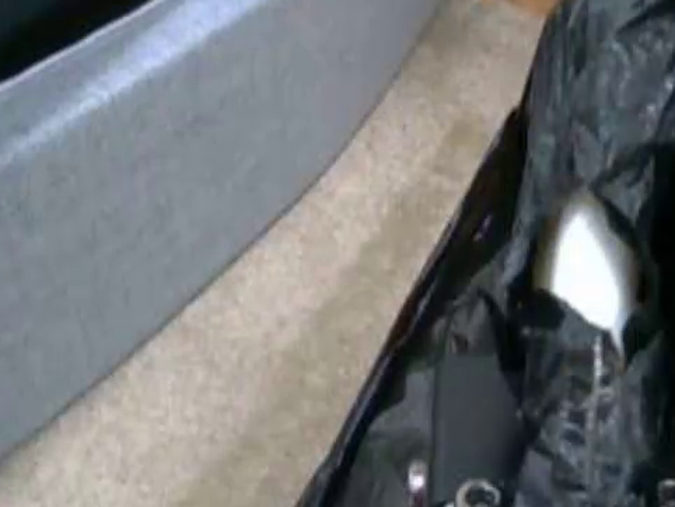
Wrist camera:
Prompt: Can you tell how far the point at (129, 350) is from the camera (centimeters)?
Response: 59.2 cm

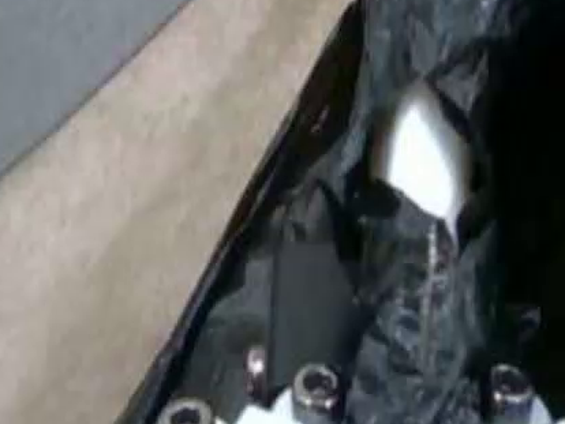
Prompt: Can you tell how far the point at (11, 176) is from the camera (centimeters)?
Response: 60.4 cm

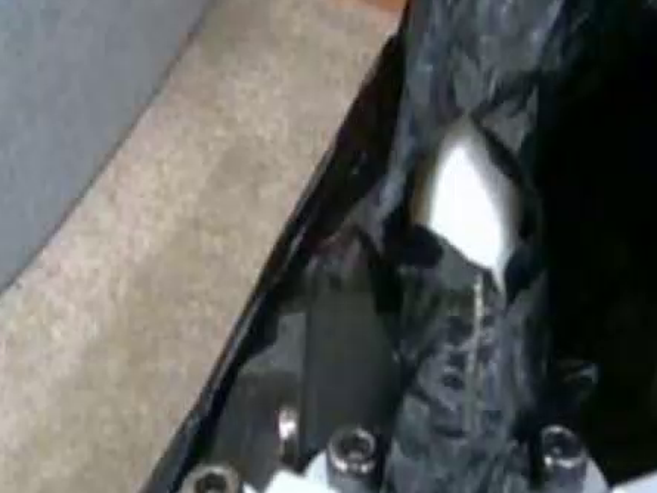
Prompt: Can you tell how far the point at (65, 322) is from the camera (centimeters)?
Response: 53.7 cm

